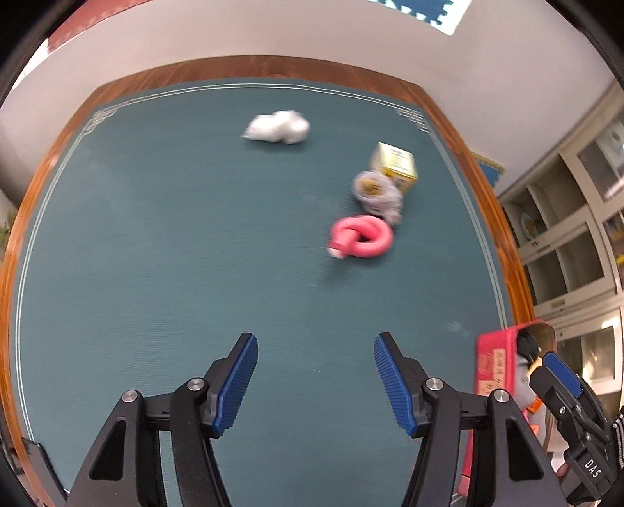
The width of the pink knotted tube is 4.5cm.
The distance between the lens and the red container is 21.6cm.
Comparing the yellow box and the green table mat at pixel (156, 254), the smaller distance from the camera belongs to the green table mat.
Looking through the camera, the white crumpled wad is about 26.2cm away.
